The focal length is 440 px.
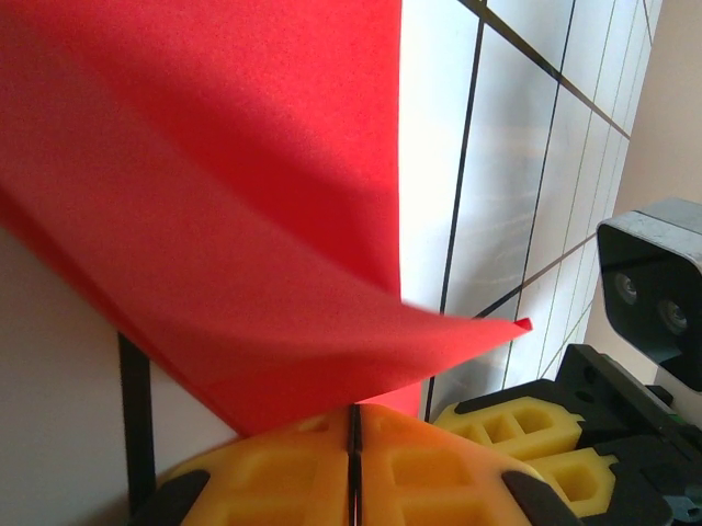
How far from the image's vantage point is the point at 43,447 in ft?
0.163

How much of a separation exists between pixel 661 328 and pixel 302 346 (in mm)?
117

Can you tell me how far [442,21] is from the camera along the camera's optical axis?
0.102 meters

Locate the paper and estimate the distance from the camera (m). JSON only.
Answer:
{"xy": [221, 219], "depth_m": 0.061}

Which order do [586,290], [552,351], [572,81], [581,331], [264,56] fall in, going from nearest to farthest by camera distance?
1. [264,56]
2. [572,81]
3. [552,351]
4. [586,290]
5. [581,331]

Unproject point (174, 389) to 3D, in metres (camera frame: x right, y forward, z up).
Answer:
(-0.025, 0.063, -0.018)

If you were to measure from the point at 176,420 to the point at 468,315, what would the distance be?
12.2 cm

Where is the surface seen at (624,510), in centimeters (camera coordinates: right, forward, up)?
(6.9, 10.8, -6.2)

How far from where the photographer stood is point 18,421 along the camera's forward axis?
0.047m

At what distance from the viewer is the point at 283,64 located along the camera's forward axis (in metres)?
0.064

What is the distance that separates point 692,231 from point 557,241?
0.542 feet

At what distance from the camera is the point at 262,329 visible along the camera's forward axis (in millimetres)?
69

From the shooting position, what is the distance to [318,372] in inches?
3.17

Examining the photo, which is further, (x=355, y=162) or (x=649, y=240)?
(x=649, y=240)

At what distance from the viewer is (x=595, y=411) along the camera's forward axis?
0.468 feet

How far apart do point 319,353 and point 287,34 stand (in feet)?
0.173

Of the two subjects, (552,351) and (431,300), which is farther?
(552,351)

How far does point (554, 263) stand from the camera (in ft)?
0.932
